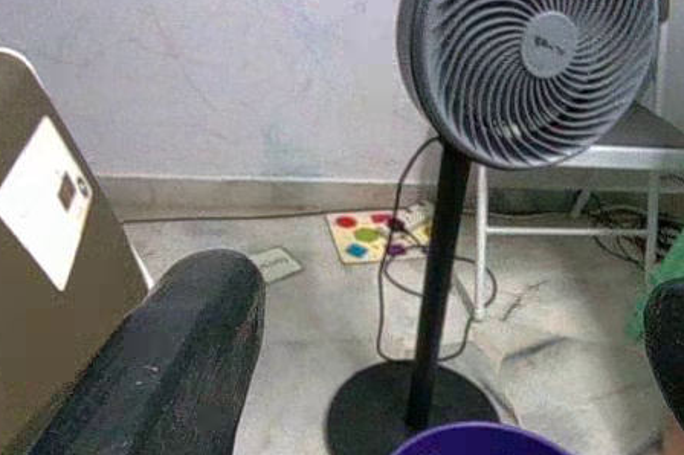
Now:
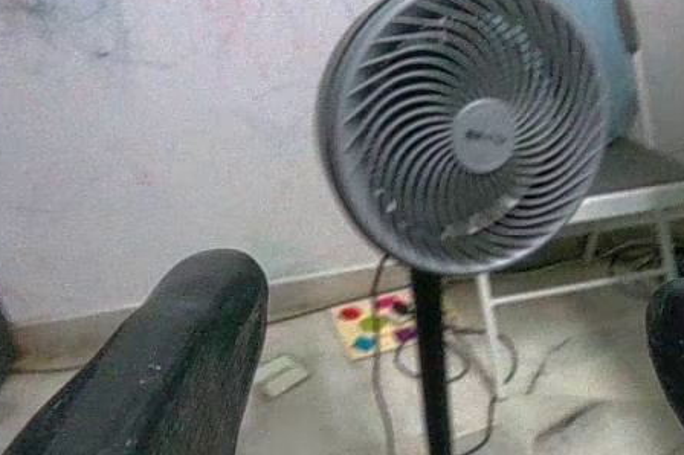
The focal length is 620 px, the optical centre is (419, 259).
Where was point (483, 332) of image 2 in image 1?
[468, 259]
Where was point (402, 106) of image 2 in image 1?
[487, 1]
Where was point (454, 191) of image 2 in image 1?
[512, 90]
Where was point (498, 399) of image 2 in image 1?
[475, 319]
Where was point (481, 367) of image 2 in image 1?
[463, 289]
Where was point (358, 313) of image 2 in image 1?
[353, 223]
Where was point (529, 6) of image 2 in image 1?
out of view
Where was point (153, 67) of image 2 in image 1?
out of view
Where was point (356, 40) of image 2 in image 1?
out of view
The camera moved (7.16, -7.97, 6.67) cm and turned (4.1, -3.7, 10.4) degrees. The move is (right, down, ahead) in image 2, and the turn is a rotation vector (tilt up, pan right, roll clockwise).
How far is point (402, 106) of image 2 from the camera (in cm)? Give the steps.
In image 1: (487, 1)
Lens distortion: small
Without the rotation = (487, 1) rotated by (-4.1, 3.7, -10.4) degrees = (482, 39)
Parallax in x = 482 - 402 = 80 px
Pixels from centre = 482 - 419 = 63 px
Depth = (focal length · move right - pixels from centre · move ahead) / parallax = (620 · 7.16 - 63 · 6.67) / 80 = (4439.2 - 420.21) / 80 = 4018.99 / 80 = 50.2 cm
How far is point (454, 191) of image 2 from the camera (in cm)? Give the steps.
In image 1: (512, 90)
Lens distortion: small
Without the rotation = (512, 90) rotated by (-4.1, 3.7, -10.4) degrees = (523, 118)
Parallax in y = 118 - 191 = -73 px
Pixels from centre = 118 - 259 = -141 px
Depth = (focal length · move down - pixels from centre · move ahead) / parallax = (620 · (-7.97) - (-141) · 6.67) / (-73) = (-4941.4 - (-940.47)) / (-73) = -4000.93 / (-73) = 54.8 cm
